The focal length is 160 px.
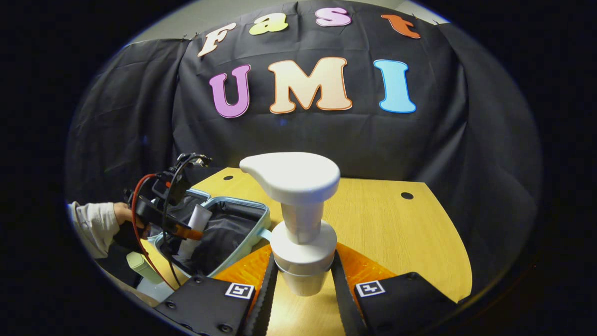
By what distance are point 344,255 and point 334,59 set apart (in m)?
0.77

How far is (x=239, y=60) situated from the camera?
1.975 ft

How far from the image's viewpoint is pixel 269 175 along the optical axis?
7.6 cm

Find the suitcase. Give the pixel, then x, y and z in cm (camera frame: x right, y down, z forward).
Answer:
(256, 230), at (-10.5, 17.4, 35.9)

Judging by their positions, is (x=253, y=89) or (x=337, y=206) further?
(x=253, y=89)

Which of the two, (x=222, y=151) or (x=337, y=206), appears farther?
(x=222, y=151)

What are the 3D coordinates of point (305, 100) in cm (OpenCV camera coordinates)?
(2.6, -33.0, 63.4)

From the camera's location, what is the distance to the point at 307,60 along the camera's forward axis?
0.56 meters

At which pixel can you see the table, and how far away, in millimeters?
[394,235], 351 millimeters

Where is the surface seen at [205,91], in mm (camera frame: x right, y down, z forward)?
(-539, -508, 705)

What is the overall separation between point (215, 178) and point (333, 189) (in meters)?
0.84

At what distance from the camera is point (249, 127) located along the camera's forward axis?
737mm

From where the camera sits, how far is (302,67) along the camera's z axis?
22.72 inches

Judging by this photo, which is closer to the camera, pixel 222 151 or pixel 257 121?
pixel 257 121

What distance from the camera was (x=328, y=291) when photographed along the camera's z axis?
0.22 metres

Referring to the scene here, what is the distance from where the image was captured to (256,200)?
57.3 cm

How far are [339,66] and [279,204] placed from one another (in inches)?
27.21

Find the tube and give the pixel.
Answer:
(196, 223)

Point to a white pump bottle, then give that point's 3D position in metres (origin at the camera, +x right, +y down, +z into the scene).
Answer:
(296, 185), at (-0.001, 0.008, 0.067)

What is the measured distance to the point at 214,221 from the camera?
16.91 inches

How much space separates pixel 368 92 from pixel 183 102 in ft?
3.56
